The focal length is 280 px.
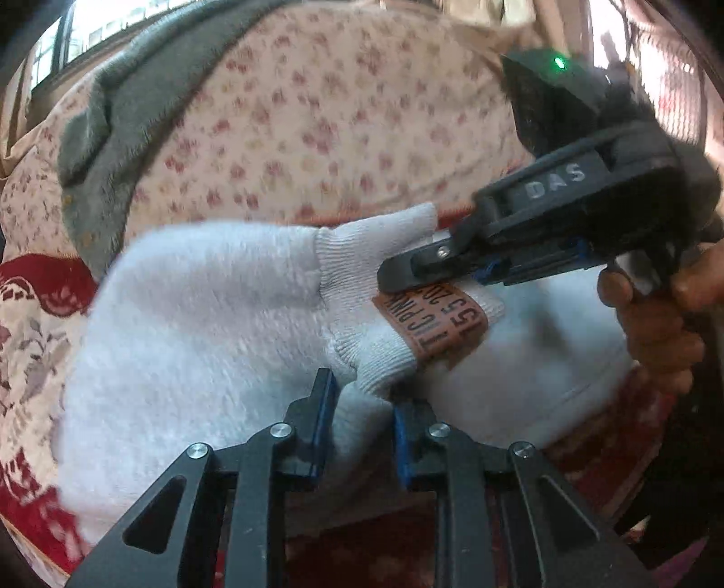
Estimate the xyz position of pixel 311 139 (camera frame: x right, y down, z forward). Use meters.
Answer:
(-0.084, -0.281, 0.411)

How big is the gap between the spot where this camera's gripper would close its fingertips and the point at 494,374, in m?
0.08

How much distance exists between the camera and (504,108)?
498mm

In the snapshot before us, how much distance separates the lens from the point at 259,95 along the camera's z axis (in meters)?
0.36

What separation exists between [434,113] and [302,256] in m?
0.56

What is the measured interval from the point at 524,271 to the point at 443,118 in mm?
552

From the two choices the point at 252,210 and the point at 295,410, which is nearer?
the point at 295,410

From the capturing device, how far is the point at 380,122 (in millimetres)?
444

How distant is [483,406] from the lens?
0.14 m

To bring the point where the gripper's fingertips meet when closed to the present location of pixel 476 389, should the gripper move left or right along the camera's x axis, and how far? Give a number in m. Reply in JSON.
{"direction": "right", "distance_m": 0.067}

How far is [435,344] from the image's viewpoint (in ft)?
0.30

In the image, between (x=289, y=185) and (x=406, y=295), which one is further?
(x=289, y=185)

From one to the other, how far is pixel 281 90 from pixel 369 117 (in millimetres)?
173

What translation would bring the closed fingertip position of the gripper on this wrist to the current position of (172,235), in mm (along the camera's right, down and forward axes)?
(-113, -76, 5)

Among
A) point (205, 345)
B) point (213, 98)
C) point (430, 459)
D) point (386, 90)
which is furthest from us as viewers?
point (386, 90)

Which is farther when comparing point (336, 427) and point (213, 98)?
point (213, 98)

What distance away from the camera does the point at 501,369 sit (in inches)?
5.87

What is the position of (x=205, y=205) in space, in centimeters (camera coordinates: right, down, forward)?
(-25.1, -15.9, 38.0)

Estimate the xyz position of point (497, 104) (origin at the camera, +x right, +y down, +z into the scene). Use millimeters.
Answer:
(339, -493, 496)

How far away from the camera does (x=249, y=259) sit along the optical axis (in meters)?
0.12

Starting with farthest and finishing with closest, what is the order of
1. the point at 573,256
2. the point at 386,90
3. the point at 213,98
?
the point at 386,90, the point at 213,98, the point at 573,256

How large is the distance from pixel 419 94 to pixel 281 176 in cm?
34.6

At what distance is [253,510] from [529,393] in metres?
0.15

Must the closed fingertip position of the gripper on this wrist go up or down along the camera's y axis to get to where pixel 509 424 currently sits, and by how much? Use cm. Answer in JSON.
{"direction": "down", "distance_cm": 3.2}

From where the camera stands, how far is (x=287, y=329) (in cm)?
12.1

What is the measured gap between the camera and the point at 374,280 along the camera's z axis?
0.12 meters

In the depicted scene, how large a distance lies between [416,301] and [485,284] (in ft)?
0.10
